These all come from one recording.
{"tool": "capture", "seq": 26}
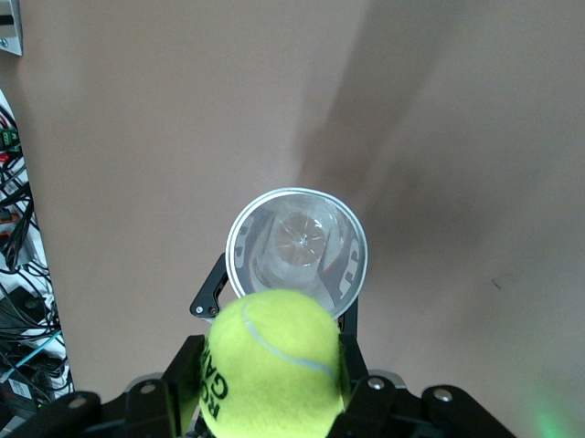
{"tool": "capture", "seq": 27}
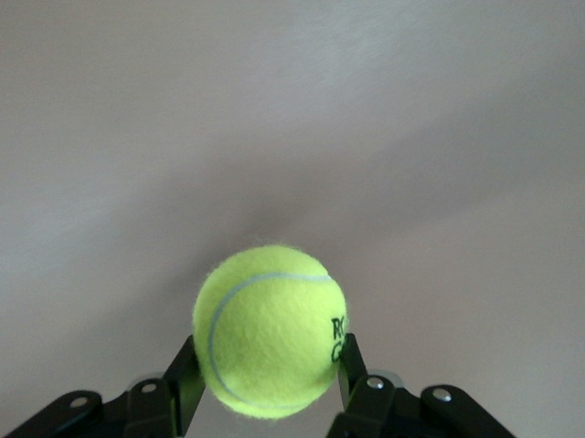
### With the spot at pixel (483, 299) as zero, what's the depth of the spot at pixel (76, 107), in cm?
-4.3

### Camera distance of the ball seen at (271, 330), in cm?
12.3

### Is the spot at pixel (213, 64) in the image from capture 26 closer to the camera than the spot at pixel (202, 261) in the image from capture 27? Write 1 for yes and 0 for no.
0

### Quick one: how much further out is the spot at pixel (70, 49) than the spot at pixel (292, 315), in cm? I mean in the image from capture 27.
11.2

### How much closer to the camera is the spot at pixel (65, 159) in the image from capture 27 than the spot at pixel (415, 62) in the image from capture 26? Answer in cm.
8.2

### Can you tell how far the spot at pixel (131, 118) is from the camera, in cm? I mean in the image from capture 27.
24.9

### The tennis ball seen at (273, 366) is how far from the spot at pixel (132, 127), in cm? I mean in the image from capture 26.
41.3

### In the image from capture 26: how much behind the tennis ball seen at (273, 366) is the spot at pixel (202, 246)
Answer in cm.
40.1

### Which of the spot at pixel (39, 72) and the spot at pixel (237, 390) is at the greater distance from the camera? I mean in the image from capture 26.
spot at pixel (39, 72)

